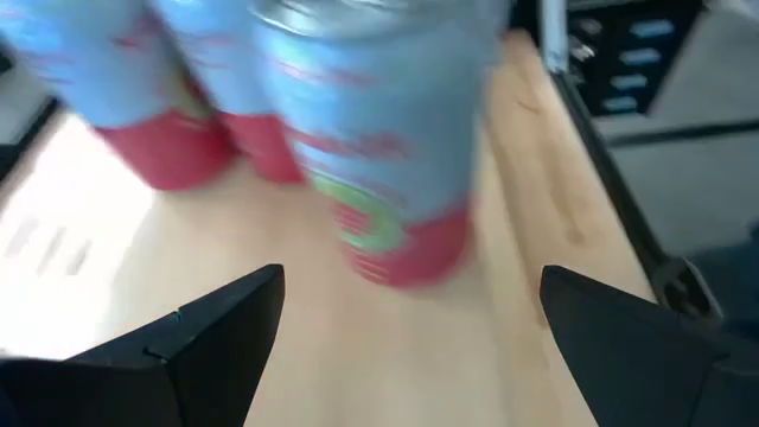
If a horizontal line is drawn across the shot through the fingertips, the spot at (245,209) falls above it.
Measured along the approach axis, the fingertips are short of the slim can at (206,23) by 6.2 cm.
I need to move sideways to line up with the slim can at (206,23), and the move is 7.6 cm to the left.
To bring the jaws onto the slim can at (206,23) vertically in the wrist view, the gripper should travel 7.5 cm up.
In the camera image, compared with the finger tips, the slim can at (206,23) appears higher.
